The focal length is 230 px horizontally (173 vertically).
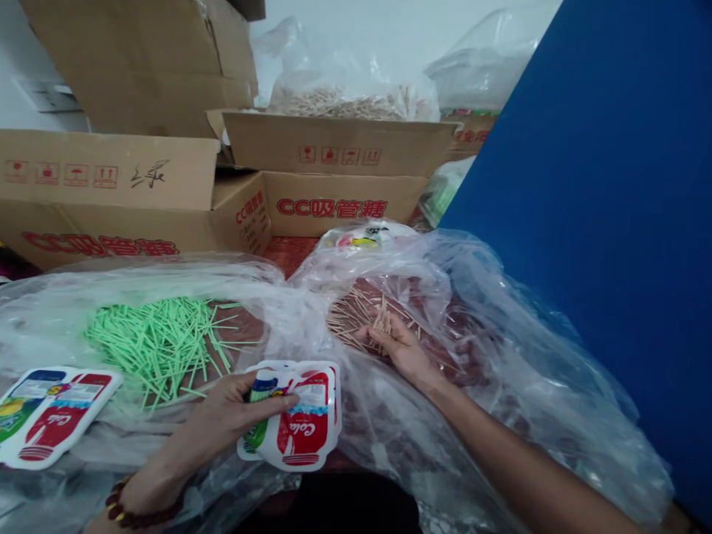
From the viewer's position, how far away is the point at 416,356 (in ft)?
1.11

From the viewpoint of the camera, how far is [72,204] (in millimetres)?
300

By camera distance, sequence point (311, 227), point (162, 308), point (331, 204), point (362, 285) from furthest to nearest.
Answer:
1. point (311, 227)
2. point (331, 204)
3. point (362, 285)
4. point (162, 308)

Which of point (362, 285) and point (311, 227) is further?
point (311, 227)

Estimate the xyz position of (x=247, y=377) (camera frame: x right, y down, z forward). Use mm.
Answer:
(-113, 155, 227)

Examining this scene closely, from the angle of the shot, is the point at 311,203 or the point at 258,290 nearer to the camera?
the point at 258,290

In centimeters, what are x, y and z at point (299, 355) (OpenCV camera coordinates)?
(-9.0, 18.7, 35.8)

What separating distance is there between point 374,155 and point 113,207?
1.702 feet

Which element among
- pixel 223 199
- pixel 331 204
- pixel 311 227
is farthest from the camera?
pixel 311 227

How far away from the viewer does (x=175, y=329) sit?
377 mm

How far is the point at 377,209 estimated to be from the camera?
67.7 centimetres

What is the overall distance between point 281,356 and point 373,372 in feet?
0.47

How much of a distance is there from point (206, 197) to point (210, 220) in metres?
0.05

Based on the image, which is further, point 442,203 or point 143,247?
point 442,203

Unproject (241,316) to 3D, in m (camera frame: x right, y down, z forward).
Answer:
(-0.230, 0.133, 0.437)

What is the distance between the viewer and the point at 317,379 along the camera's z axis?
0.25m

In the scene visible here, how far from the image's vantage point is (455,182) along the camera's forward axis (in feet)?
2.05

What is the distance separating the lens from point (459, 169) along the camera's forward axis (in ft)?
2.07

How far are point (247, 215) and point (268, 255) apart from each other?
197 millimetres

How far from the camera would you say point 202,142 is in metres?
0.31

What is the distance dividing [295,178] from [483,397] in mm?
659

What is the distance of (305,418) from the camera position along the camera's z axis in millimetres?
234

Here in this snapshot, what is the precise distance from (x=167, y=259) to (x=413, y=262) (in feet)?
1.55
